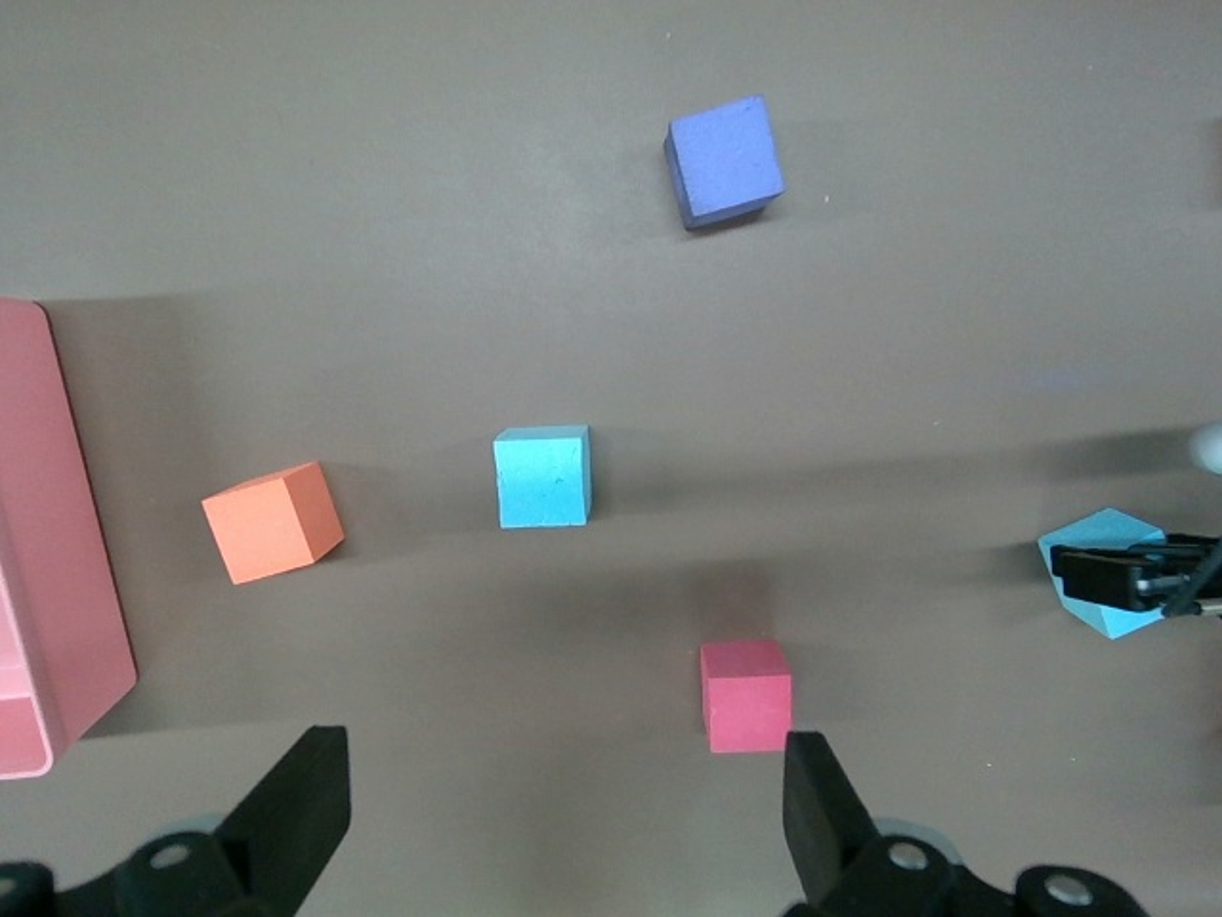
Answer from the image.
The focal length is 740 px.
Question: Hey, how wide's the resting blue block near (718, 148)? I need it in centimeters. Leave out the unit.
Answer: 6.4

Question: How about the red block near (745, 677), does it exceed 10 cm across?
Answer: no

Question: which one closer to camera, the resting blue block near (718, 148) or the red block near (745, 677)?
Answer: resting blue block

